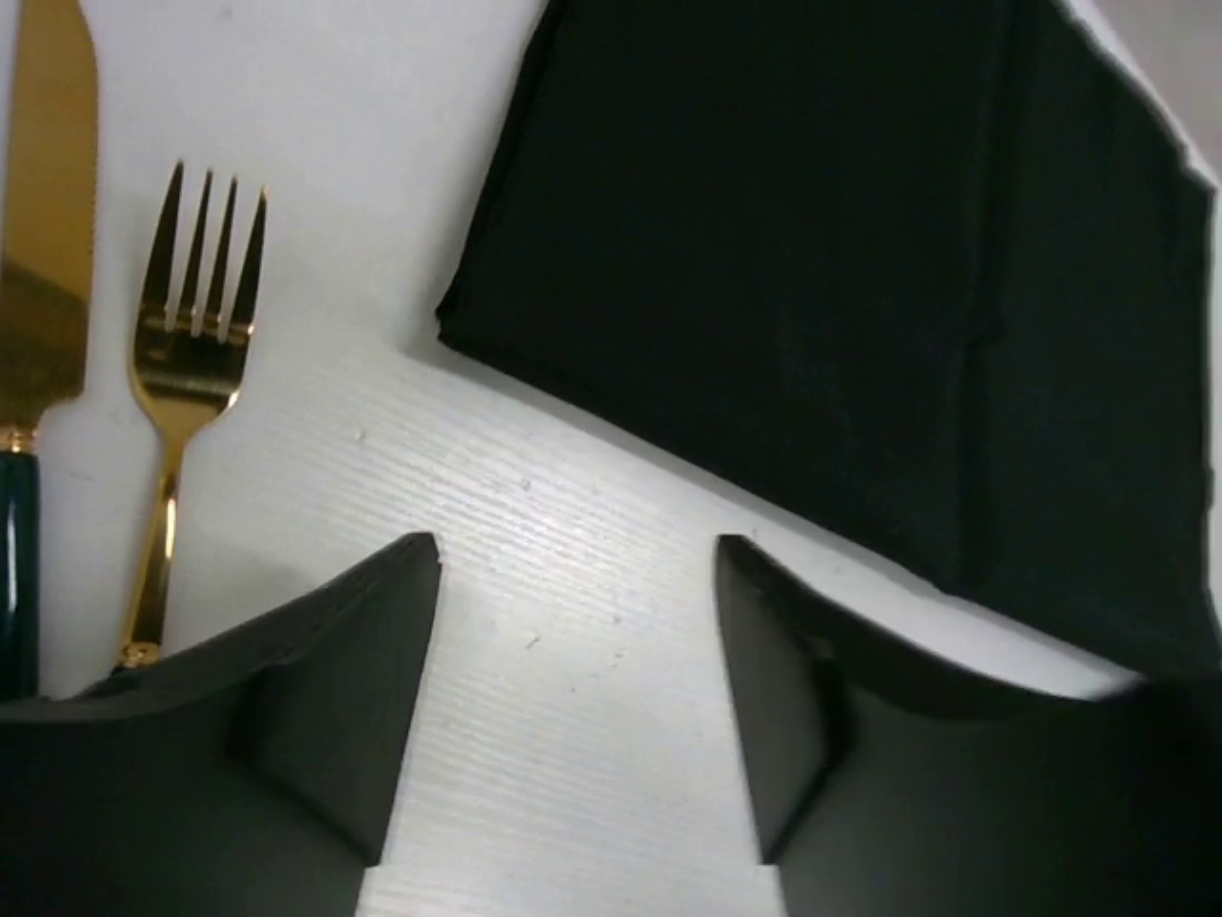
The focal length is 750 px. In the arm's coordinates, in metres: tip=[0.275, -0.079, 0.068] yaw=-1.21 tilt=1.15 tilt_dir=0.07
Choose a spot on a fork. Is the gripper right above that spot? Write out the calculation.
Fork: pixel (188, 354)
Spot straight below the gripper: (466, 564)
Error right in the picture ≈ -0.071 m
Error up in the picture ≈ 0.047 m
Picture right, in the arm's axes = (cos(yaw), sin(yaw)) = (cos(-1.21), sin(-1.21)) = (0.353, -0.936)
Picture up, in the arm's axes = (-sin(yaw), cos(yaw)) = (0.936, 0.353)
Move = error right * picture right + error up * picture up = -0.071 * (0.353, -0.936) + 0.047 * (0.936, 0.353) = (0.019, 0.083) m
Goal = tip + move = (0.275, -0.079) + (0.019, 0.083) = (0.294, 0.004) m
Distance to move = sqrt(0.019^2 + 0.083^2) = 0.085 m
Lined up (within 0.02 m)? 0.085 >= 0.02, so no
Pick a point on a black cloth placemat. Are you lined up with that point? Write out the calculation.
Black cloth placemat: pixel (867, 253)
Spot straight below the gripper: (466, 564)
Error right in the picture ≈ 0.154 m
Error up in the picture ≈ 0.122 m
Picture right, in the arm's axes = (cos(yaw), sin(yaw)) = (cos(-1.21), sin(-1.21)) = (0.353, -0.936)
Picture up, in the arm's axes = (-sin(yaw), cos(yaw)) = (0.936, 0.353)
Move = error right * picture right + error up * picture up = 0.154 * (0.353, -0.936) + 0.122 * (0.936, 0.353) = (0.169, -0.101) m
Goal = tip + move = (0.275, -0.079) + (0.169, -0.101) = (0.444, -0.180) m
Distance to move = sqrt(0.169^2 + (-0.101)^2) = 0.197 m
Lined up (within 0.02 m)? 0.197 >= 0.02, so no
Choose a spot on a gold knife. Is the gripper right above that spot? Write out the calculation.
Gold knife: pixel (52, 128)
Spot straight below the gripper: (466, 564)
Error right in the picture ≈ -0.100 m
Error up in the picture ≈ 0.093 m
Picture right, in the arm's axes = (cos(yaw), sin(yaw)) = (cos(-1.21), sin(-1.21)) = (0.353, -0.936)
Picture up, in the arm's axes = (-sin(yaw), cos(yaw)) = (0.936, 0.353)
Move = error right * picture right + error up * picture up = -0.100 * (0.353, -0.936) + 0.093 * (0.936, 0.353) = (0.052, 0.126) m
Goal = tip + move = (0.275, -0.079) + (0.052, 0.126) = (0.327, 0.047) m
Distance to move = sqrt(0.052^2 + 0.126^2) = 0.136 m
Lined up (within 0.02 m)? 0.136 >= 0.02, so no
